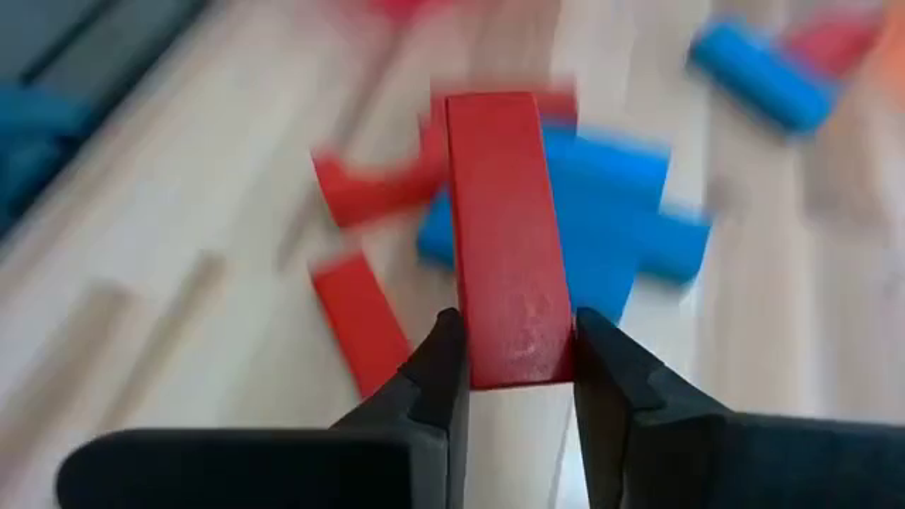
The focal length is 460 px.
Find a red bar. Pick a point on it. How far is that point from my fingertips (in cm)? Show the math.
Where the fingertips would meet: pixel (506, 335), depth ≈ 10.9 cm
Red bar: pixel (514, 291), depth ≈ 10.3 cm
Ahead = object depth − fingertip depth = 10.3 − 10.9 = -0.6 cm
Right of the fingertips ≈ 0.1 cm
Down from the fingertips ≈ -1.1 cm
Straight-line distance = √(ahead² + right² + down²) = √((-0.6)² + 0.1² + (-1.1)²) = 1.3 cm
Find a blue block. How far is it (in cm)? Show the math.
Position in the image: (786, 92)
Edge pixels: (701, 33), (826, 118)
Span in the image = √((826 − 701)² + (118 − 33)²) = 151 px
True span ≈ 7.8 cm
Depth = focal length × true span ÷ span in the image = 460 × 7.8 ÷ 151 = 23.8 cm
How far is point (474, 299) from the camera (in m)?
0.102
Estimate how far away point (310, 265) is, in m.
0.210
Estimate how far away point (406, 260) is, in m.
0.209
